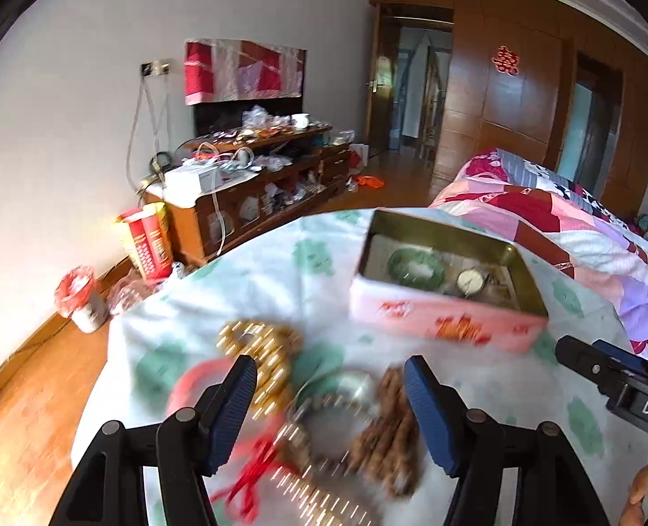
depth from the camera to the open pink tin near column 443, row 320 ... 21.6 cm
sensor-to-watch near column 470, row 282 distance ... 26.8 cm
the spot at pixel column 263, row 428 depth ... 15.3 cm
